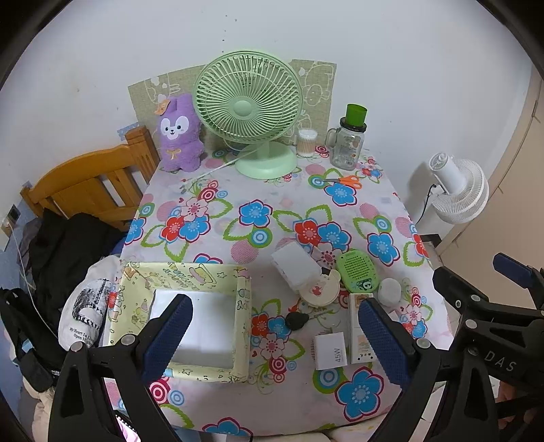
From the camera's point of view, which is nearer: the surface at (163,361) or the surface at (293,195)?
surface at (163,361)
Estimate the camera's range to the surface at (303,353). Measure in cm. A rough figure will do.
29
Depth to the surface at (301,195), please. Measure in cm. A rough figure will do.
49
